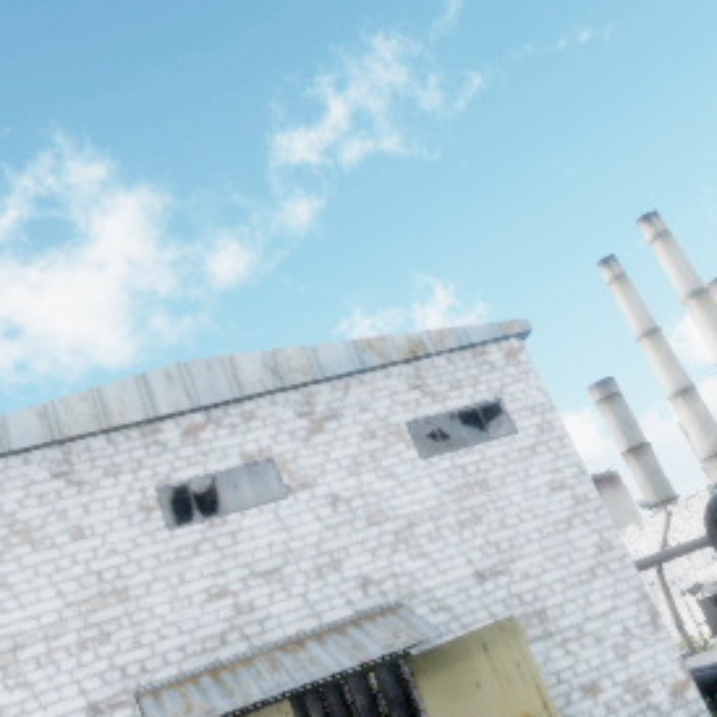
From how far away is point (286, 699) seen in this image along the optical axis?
15957mm

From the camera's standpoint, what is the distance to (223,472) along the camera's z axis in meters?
19.2

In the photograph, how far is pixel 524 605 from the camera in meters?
19.8

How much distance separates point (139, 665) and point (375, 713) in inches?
1003

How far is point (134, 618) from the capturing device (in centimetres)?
1715

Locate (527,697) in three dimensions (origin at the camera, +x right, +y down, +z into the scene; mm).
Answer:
(3294, 6872, 16927)

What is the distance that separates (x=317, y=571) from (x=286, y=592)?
0.87 m

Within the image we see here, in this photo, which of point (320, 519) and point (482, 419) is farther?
point (482, 419)

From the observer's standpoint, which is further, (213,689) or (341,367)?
(341,367)

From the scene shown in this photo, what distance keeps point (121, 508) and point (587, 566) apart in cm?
1118

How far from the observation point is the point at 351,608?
18.6m

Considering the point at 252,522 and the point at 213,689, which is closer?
the point at 213,689

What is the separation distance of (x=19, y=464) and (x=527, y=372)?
13.1 meters

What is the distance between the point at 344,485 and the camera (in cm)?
1989

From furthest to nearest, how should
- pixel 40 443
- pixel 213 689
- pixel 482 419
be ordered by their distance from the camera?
pixel 482 419 → pixel 40 443 → pixel 213 689

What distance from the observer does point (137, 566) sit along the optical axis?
17648 mm

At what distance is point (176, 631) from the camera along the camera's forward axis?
17.3 meters

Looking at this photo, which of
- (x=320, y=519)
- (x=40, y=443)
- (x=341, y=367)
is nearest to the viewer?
(x=40, y=443)

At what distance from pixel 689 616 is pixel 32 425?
47.9 metres

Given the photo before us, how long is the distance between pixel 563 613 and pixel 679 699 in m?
3.17

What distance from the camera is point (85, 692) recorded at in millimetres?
16239

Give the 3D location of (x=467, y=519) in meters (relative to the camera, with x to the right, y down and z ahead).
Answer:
(2.53, 4.01, 20.37)

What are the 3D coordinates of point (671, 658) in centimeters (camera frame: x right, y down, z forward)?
(726, 718, 2019)
